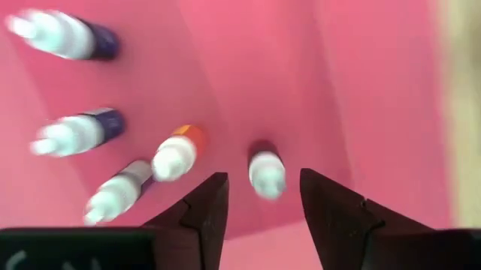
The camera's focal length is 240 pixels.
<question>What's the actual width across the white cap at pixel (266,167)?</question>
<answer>0.7 inches</answer>
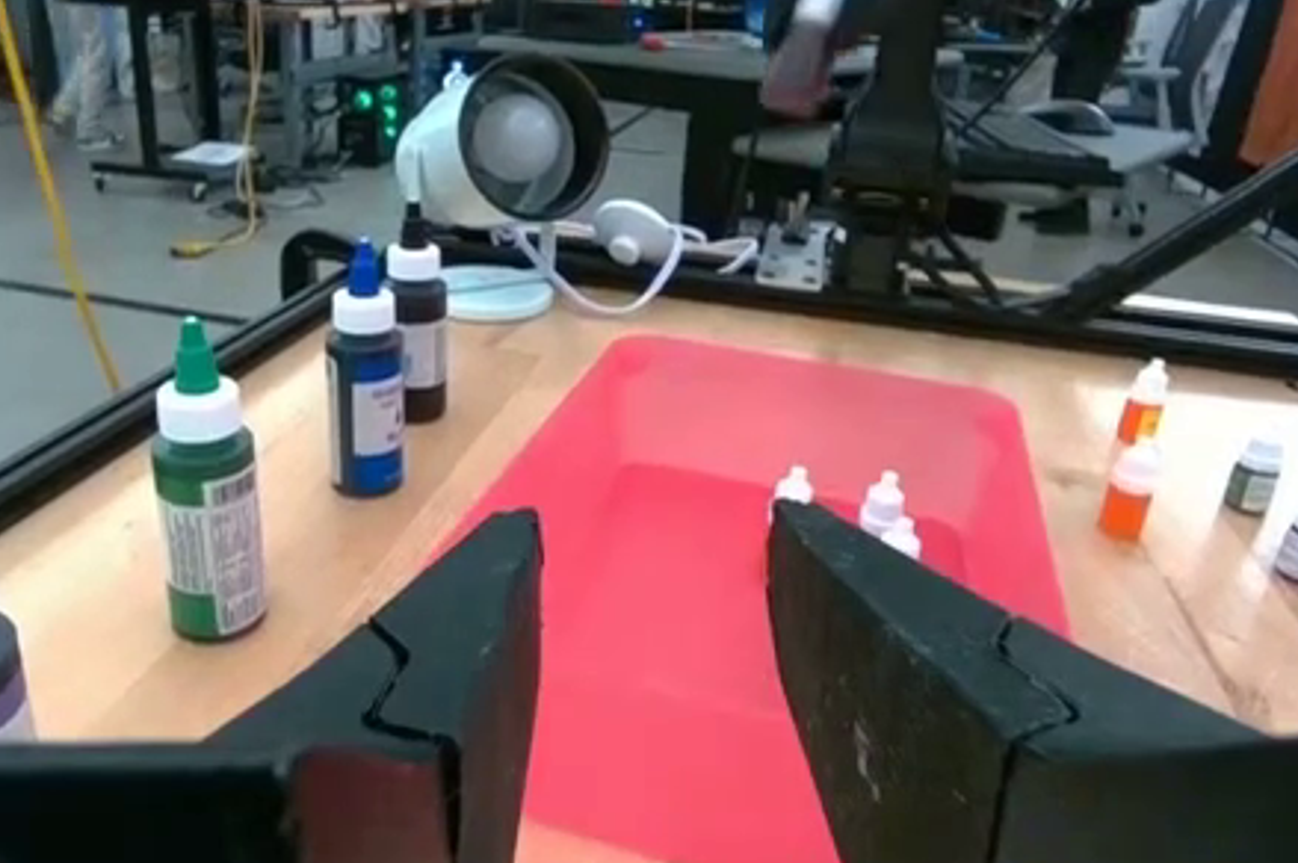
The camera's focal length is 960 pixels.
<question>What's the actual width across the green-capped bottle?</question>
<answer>1.3 inches</answer>
